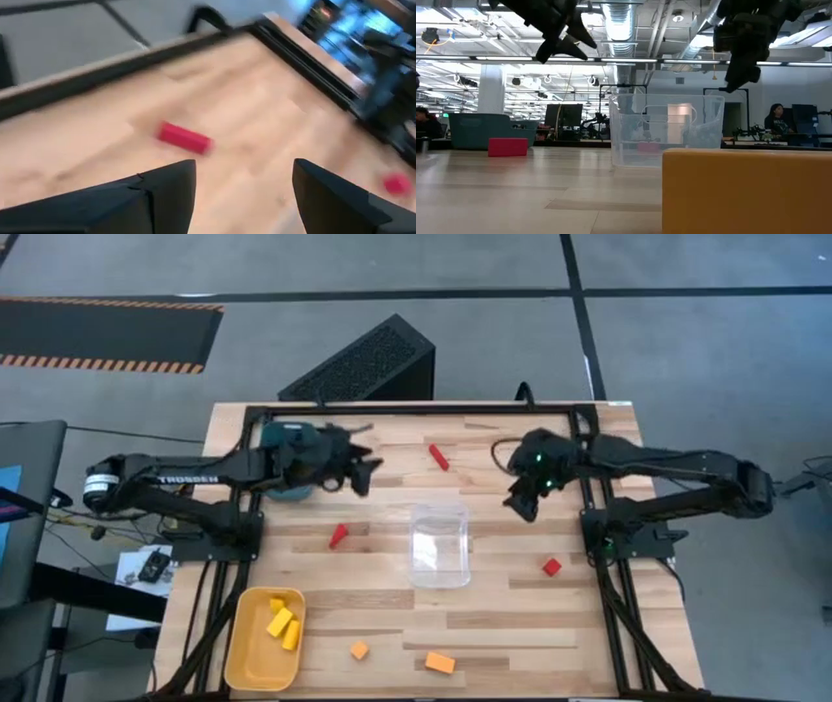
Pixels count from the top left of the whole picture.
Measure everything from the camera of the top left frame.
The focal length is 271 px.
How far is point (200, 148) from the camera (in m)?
0.380
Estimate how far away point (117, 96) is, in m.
0.396
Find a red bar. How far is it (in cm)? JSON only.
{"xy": [185, 136], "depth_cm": 37.1}
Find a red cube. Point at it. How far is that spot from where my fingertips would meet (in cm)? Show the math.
Where the fingertips would meet: pixel (245, 172), depth ~ 11.0 cm
Red cube: pixel (397, 184), depth ~ 47.7 cm
Forward = object depth - fingertip depth = 47.7 - 11.0 = 36.7 cm
Right of the fingertips ~ 30.6 cm
Down from the fingertips ~ 8.7 cm
Distance = sqrt(forward**2 + right**2 + down**2) = sqrt(36.7**2 + 30.6**2 + 8.7**2) = 48.6 cm
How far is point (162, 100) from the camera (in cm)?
42.4
